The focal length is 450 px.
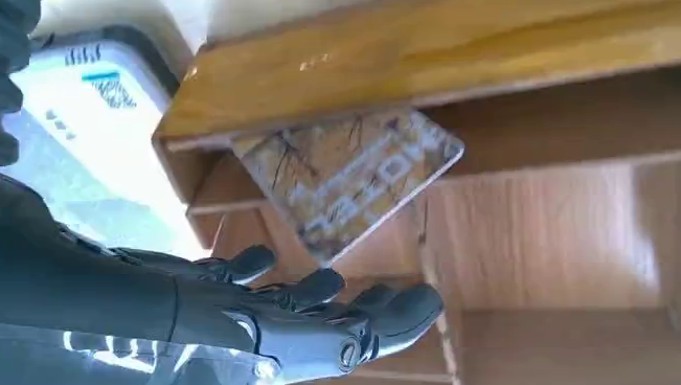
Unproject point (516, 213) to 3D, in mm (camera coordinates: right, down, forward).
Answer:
(80, 10, 210)

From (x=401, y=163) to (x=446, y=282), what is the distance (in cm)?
9.3

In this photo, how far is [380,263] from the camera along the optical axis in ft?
0.838

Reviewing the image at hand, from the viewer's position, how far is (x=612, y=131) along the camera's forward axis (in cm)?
15.0

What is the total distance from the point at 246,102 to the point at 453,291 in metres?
0.132

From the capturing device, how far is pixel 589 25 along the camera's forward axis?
13.6cm

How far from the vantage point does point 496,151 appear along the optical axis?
0.518 ft

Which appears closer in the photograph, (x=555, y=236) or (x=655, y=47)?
(x=655, y=47)

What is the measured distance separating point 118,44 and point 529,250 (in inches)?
8.50

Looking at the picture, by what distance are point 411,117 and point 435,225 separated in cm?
6.6

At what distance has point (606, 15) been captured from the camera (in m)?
0.136

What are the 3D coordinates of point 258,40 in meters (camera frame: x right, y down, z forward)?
(-0.037, -0.069, 0.201)

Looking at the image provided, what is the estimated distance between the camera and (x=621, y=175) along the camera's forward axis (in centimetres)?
18.8

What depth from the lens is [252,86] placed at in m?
0.182

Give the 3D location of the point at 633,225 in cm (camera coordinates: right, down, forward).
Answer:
(12.7, 1.4, 20.0)

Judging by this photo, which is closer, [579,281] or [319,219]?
[319,219]

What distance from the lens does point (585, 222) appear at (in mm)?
205

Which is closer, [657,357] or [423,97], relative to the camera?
[423,97]

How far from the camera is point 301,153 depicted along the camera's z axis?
154 mm

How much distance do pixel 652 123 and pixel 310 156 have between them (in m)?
0.110
